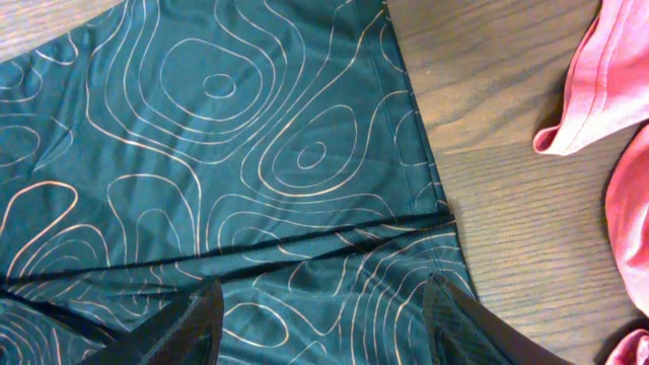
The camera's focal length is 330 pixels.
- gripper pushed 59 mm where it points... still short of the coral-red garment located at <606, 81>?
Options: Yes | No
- Yes
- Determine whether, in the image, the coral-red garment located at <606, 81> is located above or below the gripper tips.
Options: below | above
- above
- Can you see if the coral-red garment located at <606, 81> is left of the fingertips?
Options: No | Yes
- No
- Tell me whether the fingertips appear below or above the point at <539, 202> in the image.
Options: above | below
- below
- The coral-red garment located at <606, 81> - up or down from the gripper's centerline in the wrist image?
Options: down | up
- up
